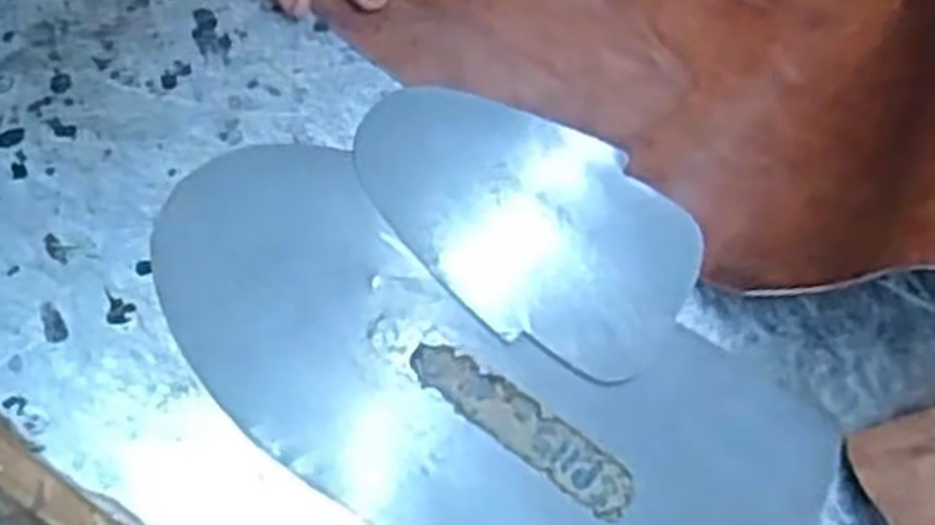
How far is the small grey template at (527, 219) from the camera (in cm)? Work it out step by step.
Endpoints: (353, 140), (685, 306)
Physical size ≈ 17.2 cm
Size in the image = √((685 - 353)² + (306 - 140)²) = 371 px
Focal length ≈ 1120 px
Distance from the camera = focal length × physical size / size in the image = 1120 × 17.2 / 371 = 51.9 cm
